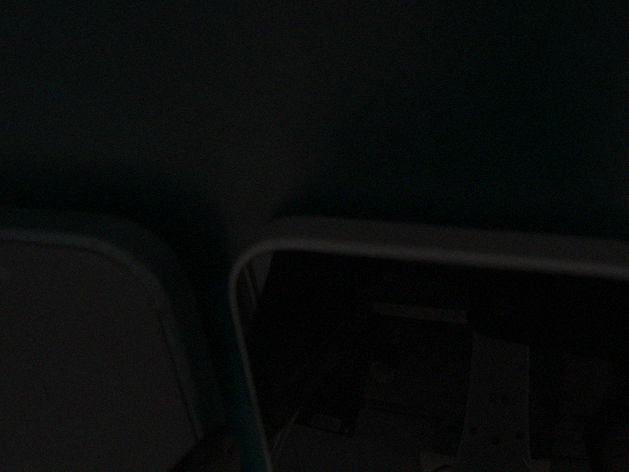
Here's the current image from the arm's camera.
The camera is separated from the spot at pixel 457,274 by 0.075 m.
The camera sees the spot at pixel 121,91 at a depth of 0.086 m.
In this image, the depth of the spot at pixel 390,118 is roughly 0.073 m.
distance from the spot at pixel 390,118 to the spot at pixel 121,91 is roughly 0.043 m
